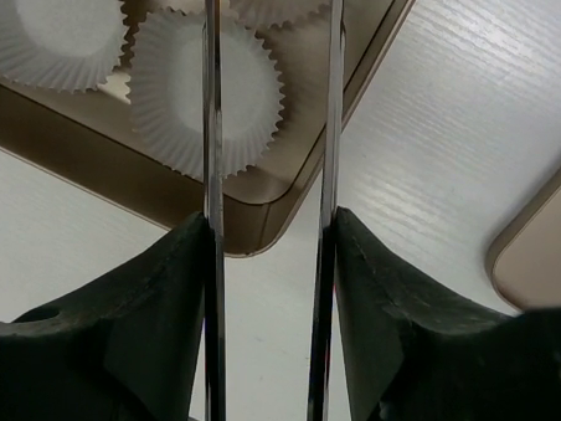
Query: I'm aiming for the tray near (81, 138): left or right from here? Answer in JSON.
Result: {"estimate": "left"}
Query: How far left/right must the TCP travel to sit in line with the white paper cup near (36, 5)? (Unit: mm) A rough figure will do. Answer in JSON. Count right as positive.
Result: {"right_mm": -110}
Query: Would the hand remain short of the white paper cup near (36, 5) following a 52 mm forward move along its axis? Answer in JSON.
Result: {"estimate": true}
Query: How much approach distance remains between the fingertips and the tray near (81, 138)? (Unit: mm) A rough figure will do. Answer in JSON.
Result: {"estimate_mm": 77}
